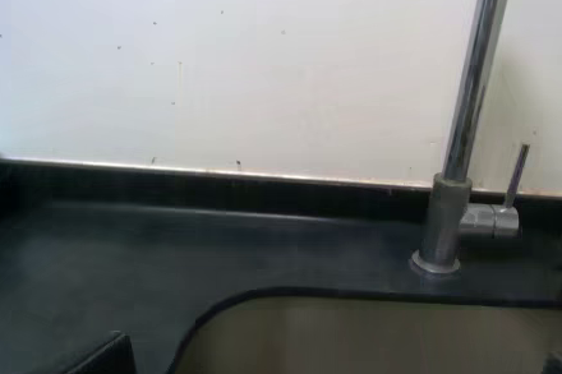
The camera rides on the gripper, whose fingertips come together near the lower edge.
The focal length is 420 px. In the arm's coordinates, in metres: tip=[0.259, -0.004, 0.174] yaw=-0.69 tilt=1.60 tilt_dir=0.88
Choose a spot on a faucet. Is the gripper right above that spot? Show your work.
Faucet: at (456, 217)
Going straight down, the gripper lands: below the image
Offset right in the image ≈ 0.111 m
Offset up in the image ≈ 0.285 m
Image right, in the arm's axes = (cos(yaw), sin(yaw)) = (cos(-0.69), sin(-0.69)) = (0.771, -0.637)
Image up, in the arm's axes = (-sin(yaw), cos(yaw)) = (0.637, 0.771)
Move = offset right × image right + offset up × image up = 0.111 × (0.771, -0.637) + 0.285 × (0.637, 0.771) = (0.267, 0.149) m
New position = tip + move = (0.259, -0.004) + (0.267, 0.149) = (0.526, 0.145) m
Length of the move = √(0.267² + 0.149²) = 0.306 m
Lined up (within 0.02 m)? 0.306 ≥ 0.02, so no
